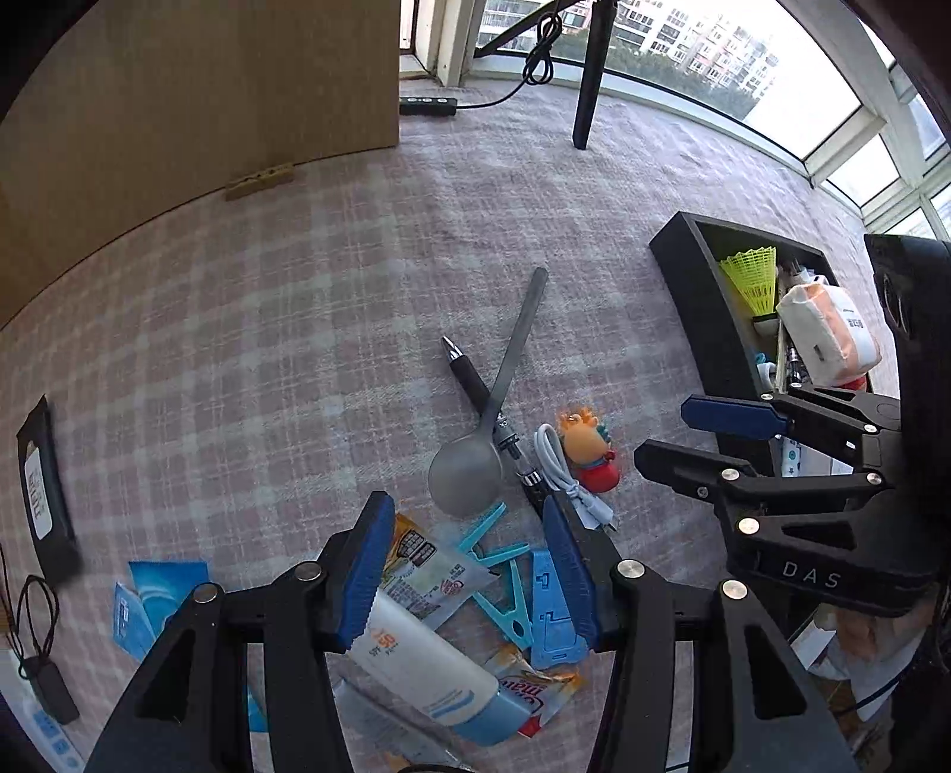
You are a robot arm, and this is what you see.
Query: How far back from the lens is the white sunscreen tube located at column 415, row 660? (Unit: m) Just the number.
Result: 0.15
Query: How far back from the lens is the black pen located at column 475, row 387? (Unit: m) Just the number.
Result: 0.21
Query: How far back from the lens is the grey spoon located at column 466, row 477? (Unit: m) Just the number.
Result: 0.20
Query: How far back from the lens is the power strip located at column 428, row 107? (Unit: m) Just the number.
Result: 0.26
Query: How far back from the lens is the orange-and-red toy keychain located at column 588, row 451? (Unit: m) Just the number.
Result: 0.19
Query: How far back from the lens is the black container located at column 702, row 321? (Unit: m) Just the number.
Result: 0.23
